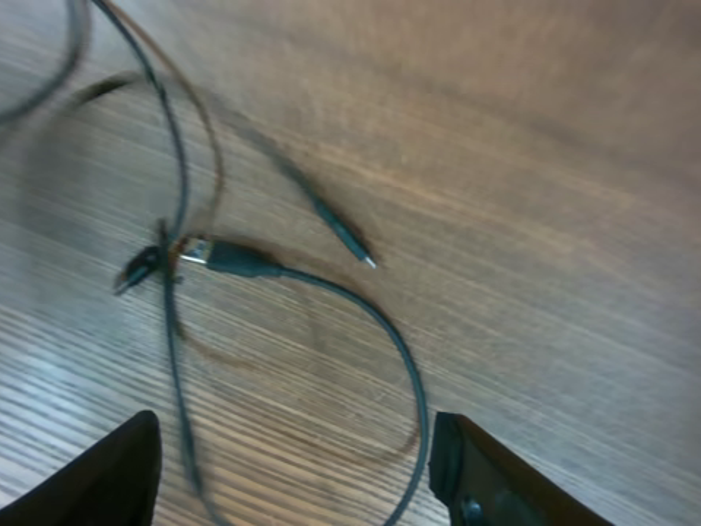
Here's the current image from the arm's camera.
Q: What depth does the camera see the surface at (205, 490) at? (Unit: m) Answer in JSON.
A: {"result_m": 0.258}
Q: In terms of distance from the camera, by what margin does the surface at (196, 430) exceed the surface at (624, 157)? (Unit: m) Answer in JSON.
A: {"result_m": 0.033}
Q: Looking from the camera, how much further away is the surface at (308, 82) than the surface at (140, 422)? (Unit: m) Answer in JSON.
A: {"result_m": 0.138}
